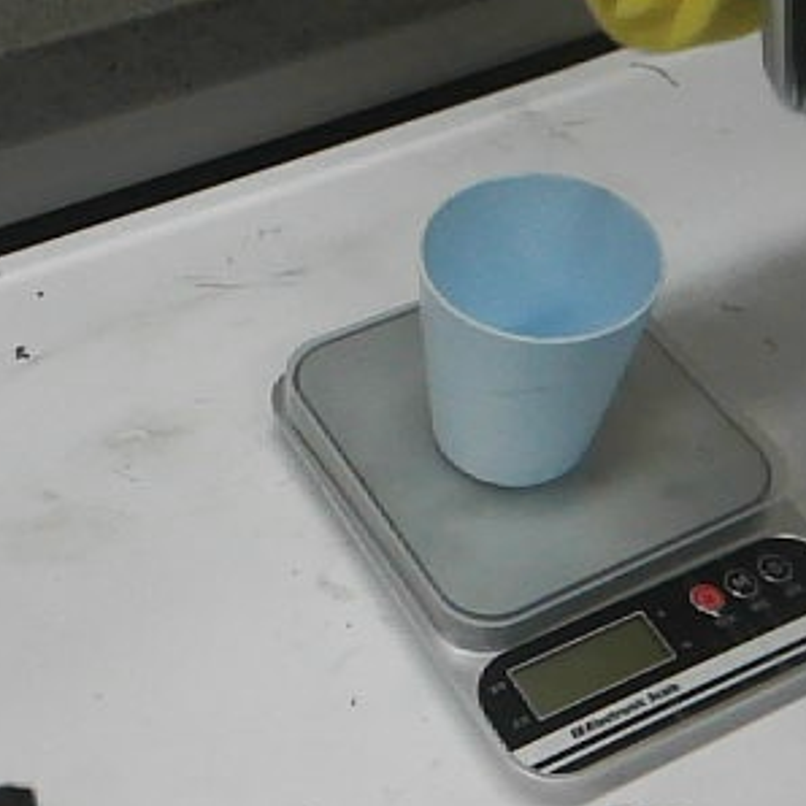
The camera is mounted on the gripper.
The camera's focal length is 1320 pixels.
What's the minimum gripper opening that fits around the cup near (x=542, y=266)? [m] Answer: about 0.067 meters
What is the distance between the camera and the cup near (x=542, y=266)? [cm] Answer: about 44.8 centimeters
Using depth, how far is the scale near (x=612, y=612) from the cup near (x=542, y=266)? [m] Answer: about 0.119 meters
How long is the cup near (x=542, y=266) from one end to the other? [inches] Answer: about 3.9 inches
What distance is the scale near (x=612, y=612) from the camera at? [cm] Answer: about 44.9 centimeters
